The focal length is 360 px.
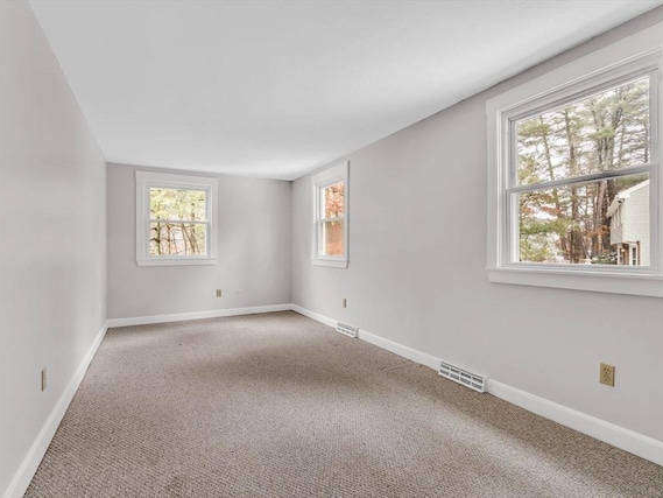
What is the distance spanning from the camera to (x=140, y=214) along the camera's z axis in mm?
5054

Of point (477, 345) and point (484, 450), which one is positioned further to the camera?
point (477, 345)

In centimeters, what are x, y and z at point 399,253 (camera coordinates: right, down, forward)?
(68, 5, 360)

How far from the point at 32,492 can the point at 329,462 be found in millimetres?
1310

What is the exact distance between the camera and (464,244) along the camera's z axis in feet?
9.40

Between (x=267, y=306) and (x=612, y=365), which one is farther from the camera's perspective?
(x=267, y=306)

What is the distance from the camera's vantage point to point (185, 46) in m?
2.14

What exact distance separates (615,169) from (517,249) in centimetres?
77

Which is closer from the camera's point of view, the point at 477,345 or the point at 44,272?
the point at 44,272

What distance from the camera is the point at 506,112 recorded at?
2.55 metres

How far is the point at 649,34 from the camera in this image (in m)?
1.77

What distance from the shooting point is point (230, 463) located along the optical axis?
181cm

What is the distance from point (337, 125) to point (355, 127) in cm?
19

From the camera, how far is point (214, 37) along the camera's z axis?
2052 mm

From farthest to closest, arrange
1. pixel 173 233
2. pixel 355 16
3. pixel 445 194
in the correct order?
pixel 173 233 → pixel 445 194 → pixel 355 16

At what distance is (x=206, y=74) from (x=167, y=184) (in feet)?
10.4

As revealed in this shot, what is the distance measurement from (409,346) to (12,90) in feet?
10.7

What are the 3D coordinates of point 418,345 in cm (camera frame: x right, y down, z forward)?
(82, 90, 334)

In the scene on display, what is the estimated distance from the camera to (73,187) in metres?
2.72

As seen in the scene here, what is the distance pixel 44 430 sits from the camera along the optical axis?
195cm

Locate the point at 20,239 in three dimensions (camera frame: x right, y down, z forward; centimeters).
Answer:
(-135, -4, 161)

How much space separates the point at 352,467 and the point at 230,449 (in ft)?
2.19

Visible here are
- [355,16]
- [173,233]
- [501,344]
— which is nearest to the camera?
[355,16]
